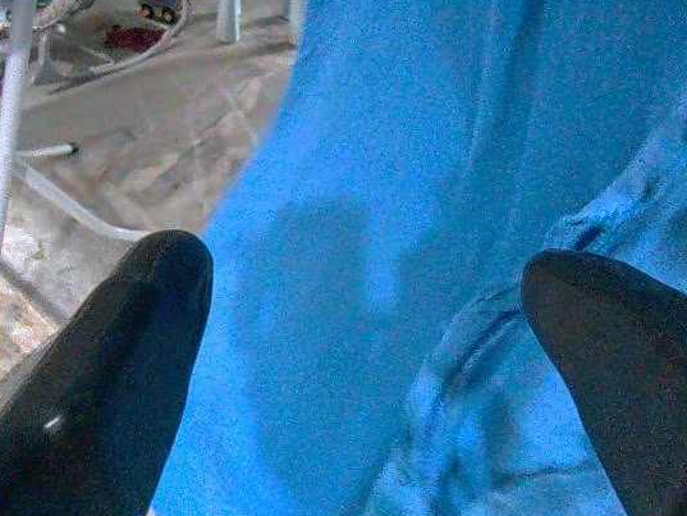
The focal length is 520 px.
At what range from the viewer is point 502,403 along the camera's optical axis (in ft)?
0.371

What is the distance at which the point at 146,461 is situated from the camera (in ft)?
0.236

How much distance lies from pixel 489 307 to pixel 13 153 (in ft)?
2.550

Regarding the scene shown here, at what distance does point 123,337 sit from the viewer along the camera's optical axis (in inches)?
2.64

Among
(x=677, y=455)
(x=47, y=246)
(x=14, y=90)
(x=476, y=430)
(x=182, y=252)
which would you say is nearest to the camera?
(x=677, y=455)

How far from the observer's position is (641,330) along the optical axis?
0.073 meters

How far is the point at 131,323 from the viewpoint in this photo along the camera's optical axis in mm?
70

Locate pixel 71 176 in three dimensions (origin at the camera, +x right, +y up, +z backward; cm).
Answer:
(-63.1, 19.0, -119.2)

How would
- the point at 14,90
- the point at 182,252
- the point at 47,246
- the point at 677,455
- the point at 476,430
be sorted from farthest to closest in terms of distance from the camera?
the point at 47,246 → the point at 14,90 → the point at 476,430 → the point at 182,252 → the point at 677,455

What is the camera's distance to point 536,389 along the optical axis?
108 millimetres

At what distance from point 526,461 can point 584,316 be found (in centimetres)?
4.2

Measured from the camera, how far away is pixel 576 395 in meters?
0.087

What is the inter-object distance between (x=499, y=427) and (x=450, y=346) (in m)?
0.020

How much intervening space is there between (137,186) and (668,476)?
1258 mm

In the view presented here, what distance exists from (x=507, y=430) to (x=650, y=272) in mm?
44

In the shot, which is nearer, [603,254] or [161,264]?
[161,264]

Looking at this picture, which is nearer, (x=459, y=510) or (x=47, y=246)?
(x=459, y=510)

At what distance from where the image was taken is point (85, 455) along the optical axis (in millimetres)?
60

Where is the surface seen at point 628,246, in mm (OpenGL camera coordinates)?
(58, 2, -105)

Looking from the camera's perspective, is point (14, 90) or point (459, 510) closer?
point (459, 510)

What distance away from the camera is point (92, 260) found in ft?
3.383

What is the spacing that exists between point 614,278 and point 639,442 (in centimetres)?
2.4

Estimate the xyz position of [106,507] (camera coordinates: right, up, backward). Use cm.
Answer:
(-2.9, -3.1, -6.4)
